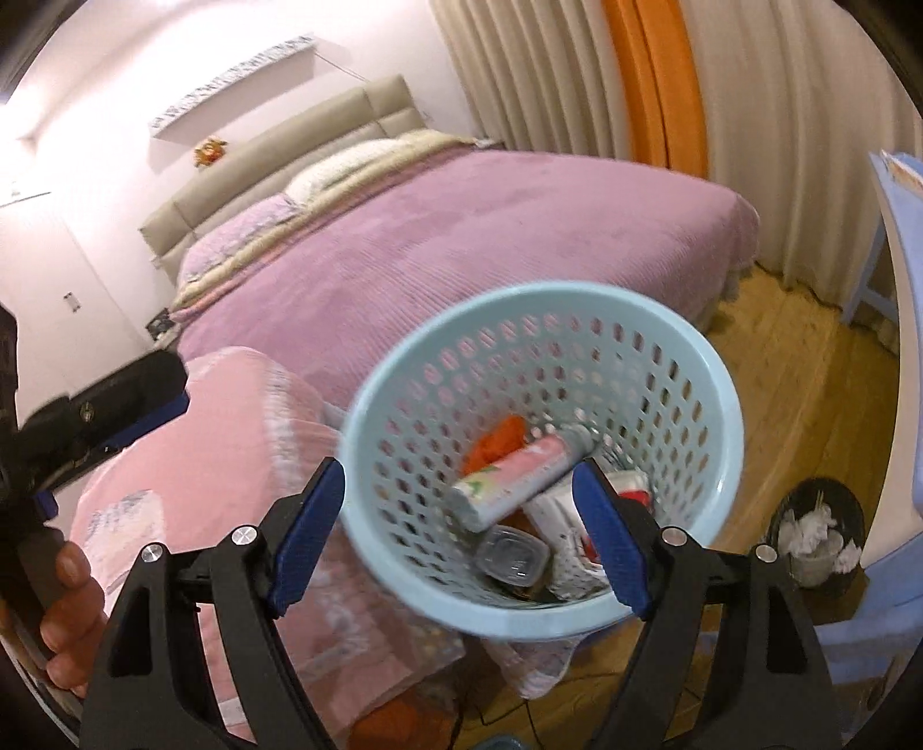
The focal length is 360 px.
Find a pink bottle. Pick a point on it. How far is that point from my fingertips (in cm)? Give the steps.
Where the fingertips would meet: at (465, 473), depth ≈ 12.9 cm
Pink bottle: at (522, 473), depth ≈ 31.2 cm
Ahead = object depth - fingertip depth = 31.2 - 12.9 = 18.3 cm
Right of the fingertips ≈ 5.4 cm
Down from the fingertips ≈ 5.3 cm
Distance = √(ahead² + right² + down²) = √(18.3² + 5.4² + 5.3²) = 19.8 cm
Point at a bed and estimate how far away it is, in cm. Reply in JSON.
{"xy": [462, 243], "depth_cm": 78.8}
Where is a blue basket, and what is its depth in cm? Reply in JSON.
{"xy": [716, 370], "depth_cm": 18.2}
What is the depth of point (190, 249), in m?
1.381
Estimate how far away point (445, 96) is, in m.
1.952
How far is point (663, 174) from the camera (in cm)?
80.7
